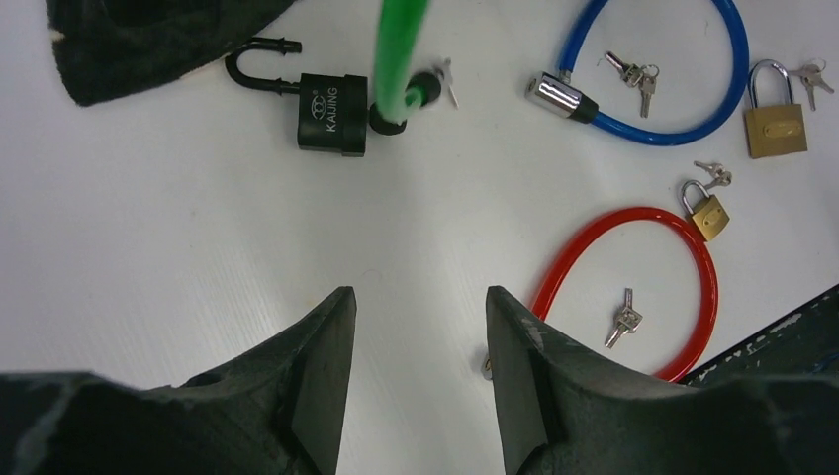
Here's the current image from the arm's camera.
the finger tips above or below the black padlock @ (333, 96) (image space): below
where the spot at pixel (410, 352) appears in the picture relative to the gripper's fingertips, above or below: below
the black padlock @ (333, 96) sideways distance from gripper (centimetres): 6 left
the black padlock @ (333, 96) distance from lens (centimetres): 30
